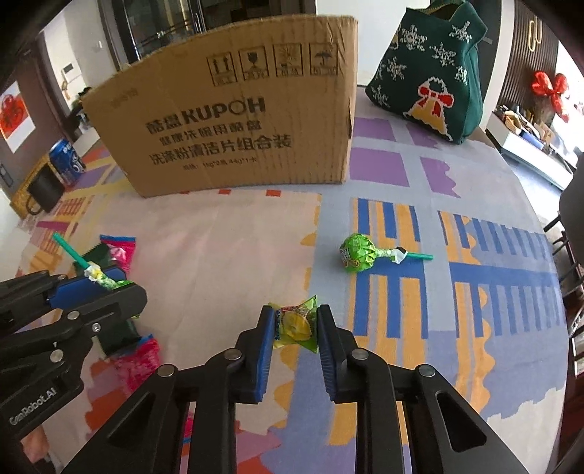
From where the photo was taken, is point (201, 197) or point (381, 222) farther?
point (201, 197)

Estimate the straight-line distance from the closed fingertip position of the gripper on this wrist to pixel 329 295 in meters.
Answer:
0.030

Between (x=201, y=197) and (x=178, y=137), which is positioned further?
(x=201, y=197)

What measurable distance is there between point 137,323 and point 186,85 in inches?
7.19

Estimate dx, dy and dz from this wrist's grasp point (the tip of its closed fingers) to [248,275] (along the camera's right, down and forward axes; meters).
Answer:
(-0.035, -0.019, 0.030)

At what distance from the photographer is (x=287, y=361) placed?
127 mm

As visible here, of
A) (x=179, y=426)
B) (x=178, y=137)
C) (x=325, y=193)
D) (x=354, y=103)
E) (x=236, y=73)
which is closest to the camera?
(x=179, y=426)

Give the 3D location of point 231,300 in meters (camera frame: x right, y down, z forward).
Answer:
(-0.045, 0.034, 0.151)

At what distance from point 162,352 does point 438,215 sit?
25.6 centimetres

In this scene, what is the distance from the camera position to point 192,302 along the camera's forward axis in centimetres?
15.1

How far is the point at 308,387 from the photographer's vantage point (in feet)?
0.388

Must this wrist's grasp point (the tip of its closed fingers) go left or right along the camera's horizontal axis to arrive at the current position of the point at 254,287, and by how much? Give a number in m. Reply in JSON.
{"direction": "left", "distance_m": 0.030}

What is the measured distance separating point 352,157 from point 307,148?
3.16 inches

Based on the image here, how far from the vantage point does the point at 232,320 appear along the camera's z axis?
143mm

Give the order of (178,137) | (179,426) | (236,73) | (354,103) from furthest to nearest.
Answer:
(178,137) → (354,103) → (236,73) → (179,426)

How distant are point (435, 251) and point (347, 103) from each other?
0.131m

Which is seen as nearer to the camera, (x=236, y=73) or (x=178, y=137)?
(x=236, y=73)

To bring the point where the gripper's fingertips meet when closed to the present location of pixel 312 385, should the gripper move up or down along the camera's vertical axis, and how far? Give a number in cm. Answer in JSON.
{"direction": "down", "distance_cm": 4.5}

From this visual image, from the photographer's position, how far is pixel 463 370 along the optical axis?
4.24 inches

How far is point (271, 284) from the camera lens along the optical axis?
0.510 ft

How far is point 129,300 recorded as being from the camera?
95 mm

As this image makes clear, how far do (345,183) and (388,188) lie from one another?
4.2 centimetres

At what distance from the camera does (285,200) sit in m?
0.193

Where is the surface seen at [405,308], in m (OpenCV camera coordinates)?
(0.075, 0.039, 0.138)

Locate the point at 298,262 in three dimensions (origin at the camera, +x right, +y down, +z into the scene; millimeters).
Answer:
(2, 8, 162)

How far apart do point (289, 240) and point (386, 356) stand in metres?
0.109

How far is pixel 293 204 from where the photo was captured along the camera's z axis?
191 millimetres
